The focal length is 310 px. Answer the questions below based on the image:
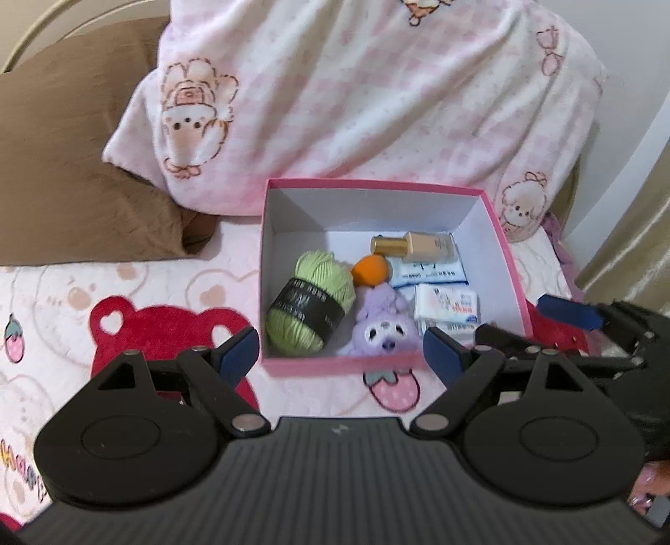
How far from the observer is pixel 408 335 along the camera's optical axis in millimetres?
347

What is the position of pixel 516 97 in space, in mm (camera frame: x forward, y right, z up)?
(314, 230, 207)

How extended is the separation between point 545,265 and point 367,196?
347mm

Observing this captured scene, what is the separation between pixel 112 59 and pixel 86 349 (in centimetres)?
38.2

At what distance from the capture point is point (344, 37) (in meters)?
0.267

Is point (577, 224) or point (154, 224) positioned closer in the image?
point (154, 224)

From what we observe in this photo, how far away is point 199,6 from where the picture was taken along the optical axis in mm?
222

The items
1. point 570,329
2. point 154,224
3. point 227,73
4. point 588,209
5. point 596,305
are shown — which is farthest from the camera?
point 588,209

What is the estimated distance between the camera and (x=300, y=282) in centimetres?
32.7

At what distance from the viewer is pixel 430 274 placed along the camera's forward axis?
0.411 metres

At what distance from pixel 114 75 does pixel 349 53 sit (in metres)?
0.293

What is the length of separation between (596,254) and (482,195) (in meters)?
0.530

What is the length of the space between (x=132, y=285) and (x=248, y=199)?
8.04 inches

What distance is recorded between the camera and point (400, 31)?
267 millimetres

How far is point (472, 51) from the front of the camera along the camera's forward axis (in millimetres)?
277

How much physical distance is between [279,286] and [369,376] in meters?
0.159

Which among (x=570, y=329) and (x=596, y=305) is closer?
(x=596, y=305)

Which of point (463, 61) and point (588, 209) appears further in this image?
point (588, 209)

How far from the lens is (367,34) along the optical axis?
0.877 ft

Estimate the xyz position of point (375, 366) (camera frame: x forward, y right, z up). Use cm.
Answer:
(30.2, 3.9, -10.9)

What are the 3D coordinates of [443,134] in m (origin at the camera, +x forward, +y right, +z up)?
(0.355, 0.134, 0.156)

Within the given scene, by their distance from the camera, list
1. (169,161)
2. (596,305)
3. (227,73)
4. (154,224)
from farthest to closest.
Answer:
(154,224) > (169,161) > (227,73) > (596,305)

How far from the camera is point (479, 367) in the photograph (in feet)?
0.274
